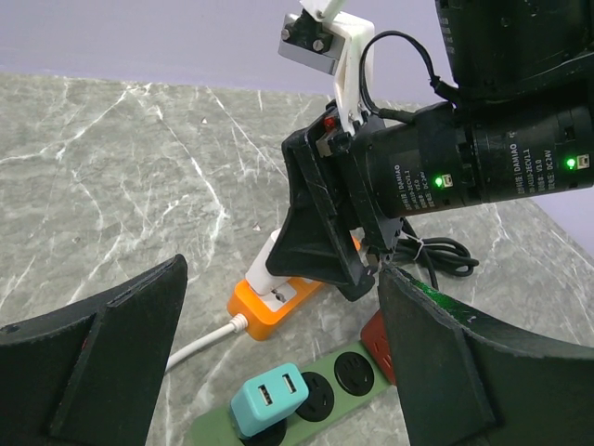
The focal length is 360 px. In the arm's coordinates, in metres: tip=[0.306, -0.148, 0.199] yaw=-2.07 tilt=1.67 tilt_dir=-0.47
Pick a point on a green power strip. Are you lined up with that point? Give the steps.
Green power strip: at (211, 429)
Spot straight below the gripper: (205, 414)
Offset right in the image ≈ 0.002 m
Offset up in the image ≈ -0.018 m
Image right, in the arm's axes = (cos(yaw), sin(yaw)) = (cos(-2.07), sin(-2.07)) = (-0.479, -0.878)
Image up, in the arm's axes = (-sin(yaw), cos(yaw)) = (0.878, -0.479)
Move = offset right × image right + offset up × image up = 0.002 × (-0.479, -0.878) + (-0.018) × (0.878, -0.479) = (-0.017, 0.007) m
Goal = tip + move = (0.306, -0.148) + (-0.017, 0.007) = (0.289, -0.141) m
Distance to move = √((-0.017)² + 0.007²) = 0.018 m
Lined up (within 0.02 m)? 0.018 < 0.02, so yes
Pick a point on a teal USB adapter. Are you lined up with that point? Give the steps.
Teal USB adapter: at (269, 397)
Spot straight below the gripper: (205, 414)
Offset right in the image ≈ 0.029 m
Offset up in the image ≈ -0.009 m (measured parallel to the ground, though from here the point appears above the landing spot)
Image right, in the arm's axes = (cos(yaw), sin(yaw)) = (cos(-2.07), sin(-2.07)) = (-0.479, -0.878)
Image up, in the arm's axes = (-sin(yaw), cos(yaw)) = (0.878, -0.479)
Move = offset right × image right + offset up × image up = 0.029 × (-0.479, -0.878) + (-0.009) × (0.878, -0.479) = (-0.022, -0.021) m
Goal = tip + move = (0.306, -0.148) + (-0.022, -0.021) = (0.284, -0.169) m
Distance to move = √((-0.022)² + (-0.021)²) = 0.030 m
Lined up (within 0.02 m)? 0.030 ≥ 0.02, so no
